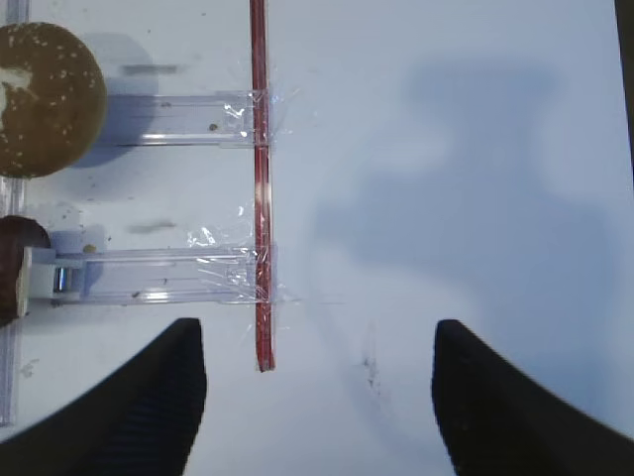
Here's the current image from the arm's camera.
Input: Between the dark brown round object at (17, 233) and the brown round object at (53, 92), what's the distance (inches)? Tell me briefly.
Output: It's about 3.2 inches.
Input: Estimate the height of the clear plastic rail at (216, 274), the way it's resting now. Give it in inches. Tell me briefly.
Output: Its top is 1.9 inches up.
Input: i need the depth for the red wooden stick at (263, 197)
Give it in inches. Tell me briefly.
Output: It's 13.2 inches away.
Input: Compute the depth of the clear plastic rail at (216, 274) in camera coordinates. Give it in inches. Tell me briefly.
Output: Depth: 12.9 inches.
